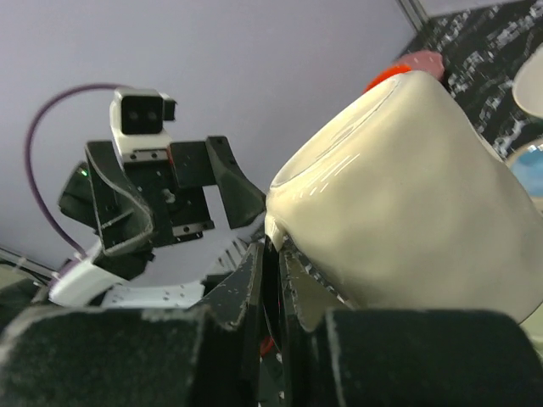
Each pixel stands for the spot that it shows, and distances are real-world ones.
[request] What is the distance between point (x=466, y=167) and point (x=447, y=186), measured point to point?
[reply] Approx. 1.0 cm
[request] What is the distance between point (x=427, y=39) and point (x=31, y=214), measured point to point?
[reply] Approx. 95.3 cm
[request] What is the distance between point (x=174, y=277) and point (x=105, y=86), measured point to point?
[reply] Approx. 47.6 cm
